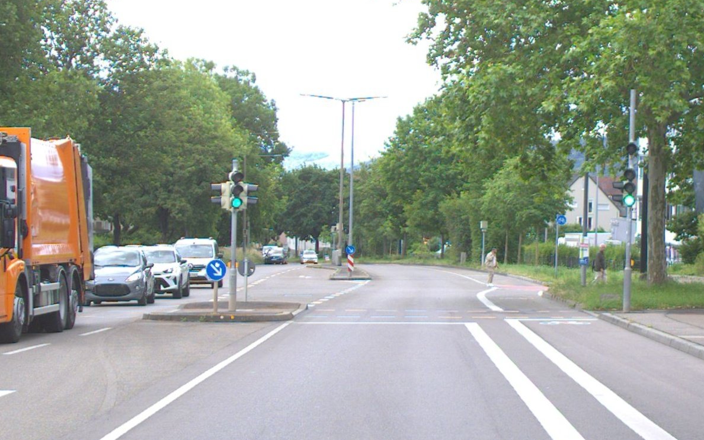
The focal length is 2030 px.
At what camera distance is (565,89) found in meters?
48.3

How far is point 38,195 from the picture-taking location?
104ft

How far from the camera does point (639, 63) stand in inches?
1784

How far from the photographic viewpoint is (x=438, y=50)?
170 ft

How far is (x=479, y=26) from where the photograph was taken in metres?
51.4

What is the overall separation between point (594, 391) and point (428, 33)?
3289 centimetres

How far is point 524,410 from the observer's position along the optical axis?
18166mm

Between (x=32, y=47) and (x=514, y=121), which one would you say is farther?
(x=32, y=47)

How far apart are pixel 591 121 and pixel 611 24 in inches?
101

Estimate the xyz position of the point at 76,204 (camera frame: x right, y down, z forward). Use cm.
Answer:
(-474, -26, 3498)

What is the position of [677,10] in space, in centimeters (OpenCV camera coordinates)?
(751, -479, 4684)

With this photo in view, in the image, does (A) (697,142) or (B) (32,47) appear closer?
(A) (697,142)

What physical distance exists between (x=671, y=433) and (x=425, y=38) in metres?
37.2

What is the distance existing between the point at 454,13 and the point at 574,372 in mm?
28937

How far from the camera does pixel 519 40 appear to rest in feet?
173

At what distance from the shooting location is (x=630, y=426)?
16677 millimetres

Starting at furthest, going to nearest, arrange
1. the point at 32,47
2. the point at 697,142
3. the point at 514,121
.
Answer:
the point at 32,47
the point at 697,142
the point at 514,121

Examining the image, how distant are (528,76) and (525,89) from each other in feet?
1.08

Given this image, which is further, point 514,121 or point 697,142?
point 697,142

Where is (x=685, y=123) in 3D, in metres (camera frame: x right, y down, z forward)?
(8.86, -2.56, 53.98)

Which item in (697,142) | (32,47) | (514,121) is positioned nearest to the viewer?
(514,121)

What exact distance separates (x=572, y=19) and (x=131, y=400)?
34.8 metres

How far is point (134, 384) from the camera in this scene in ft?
68.2
